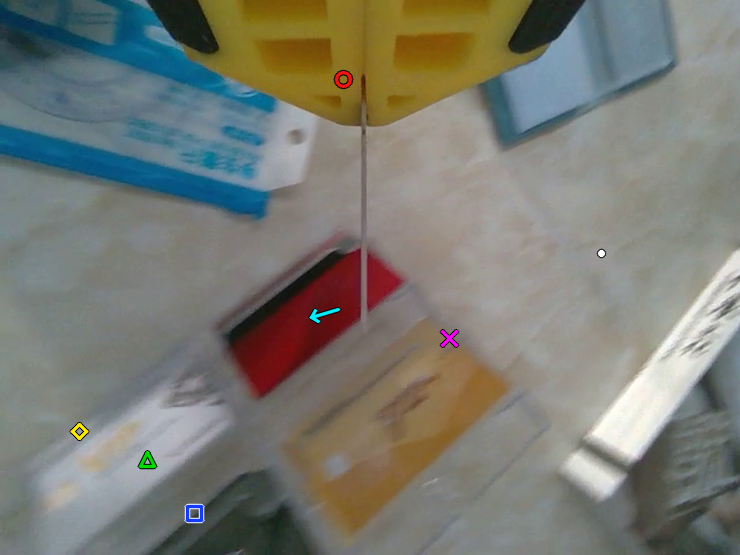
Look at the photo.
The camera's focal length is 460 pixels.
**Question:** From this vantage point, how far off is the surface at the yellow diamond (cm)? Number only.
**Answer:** 21.1

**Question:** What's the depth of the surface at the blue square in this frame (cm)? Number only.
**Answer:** 18.7

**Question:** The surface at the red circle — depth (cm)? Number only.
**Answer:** 7.1

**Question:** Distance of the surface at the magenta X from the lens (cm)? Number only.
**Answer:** 20.7

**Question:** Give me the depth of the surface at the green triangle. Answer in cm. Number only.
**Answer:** 18.9

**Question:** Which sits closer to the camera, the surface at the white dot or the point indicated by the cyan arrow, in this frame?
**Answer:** point indicated by the cyan arrow

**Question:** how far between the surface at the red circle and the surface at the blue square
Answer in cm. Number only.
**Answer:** 18.8

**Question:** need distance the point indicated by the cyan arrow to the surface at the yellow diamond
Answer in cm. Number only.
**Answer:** 12.2

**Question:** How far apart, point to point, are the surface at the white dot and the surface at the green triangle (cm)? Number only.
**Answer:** 30.8

